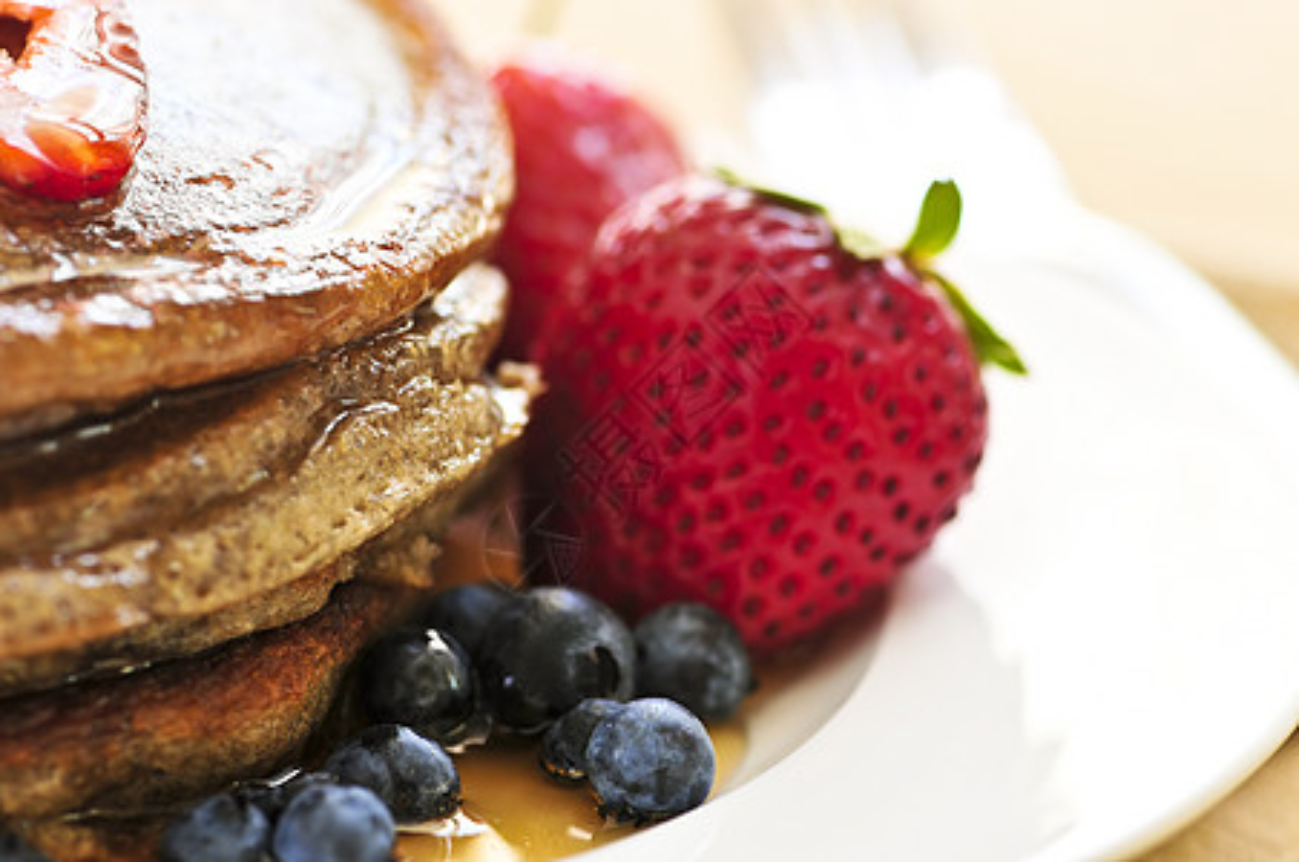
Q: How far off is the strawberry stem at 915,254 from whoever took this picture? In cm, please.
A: about 21.3 centimetres
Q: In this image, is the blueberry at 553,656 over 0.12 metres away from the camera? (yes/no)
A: yes
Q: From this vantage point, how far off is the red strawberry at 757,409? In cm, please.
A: about 20.6 centimetres
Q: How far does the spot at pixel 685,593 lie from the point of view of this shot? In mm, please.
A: about 210 millimetres
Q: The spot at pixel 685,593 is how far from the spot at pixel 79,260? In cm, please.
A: about 6.4 centimetres
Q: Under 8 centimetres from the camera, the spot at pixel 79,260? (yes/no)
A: no
